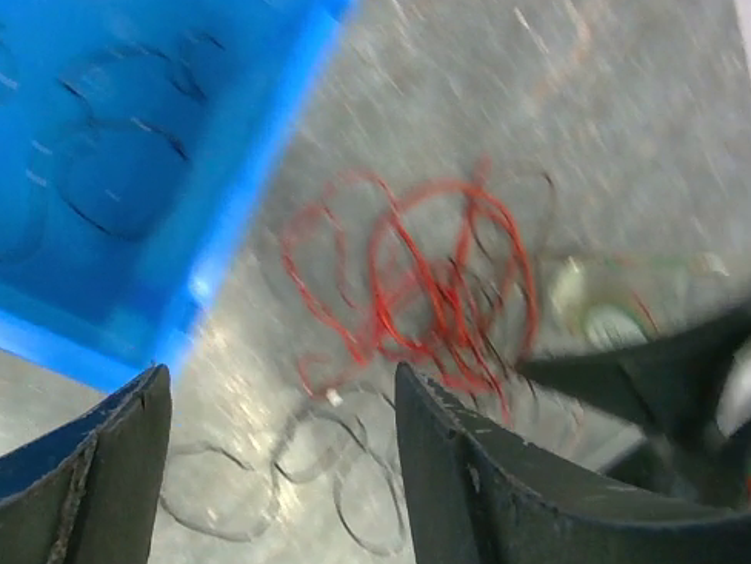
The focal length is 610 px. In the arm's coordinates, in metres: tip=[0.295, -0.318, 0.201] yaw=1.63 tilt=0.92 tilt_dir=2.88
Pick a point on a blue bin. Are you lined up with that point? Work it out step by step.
Blue bin: pixel (39, 119)
Going straight down, the gripper lands at: (151, 334)
Offset right in the picture ≈ -0.054 m
Offset up in the picture ≈ 0.107 m
Picture right, in the arm's axes = (cos(yaw), sin(yaw)) = (cos(1.63), sin(1.63)) = (-0.059, 0.998)
Picture up, in the arm's axes = (-sin(yaw), cos(yaw)) = (-0.998, -0.059)
Move = offset right × picture right + offset up × picture up = -0.054 × (-0.059, 0.998) + 0.107 × (-0.998, -0.059) = (-0.104, -0.060) m
Target = tip + move = (0.295, -0.318) + (-0.104, -0.060) = (0.191, -0.378) m
Length of the move = √((-0.104)² + (-0.060)²) = 0.120 m
Lined up (within 0.02 m)? 0.120 ≥ 0.02, so no
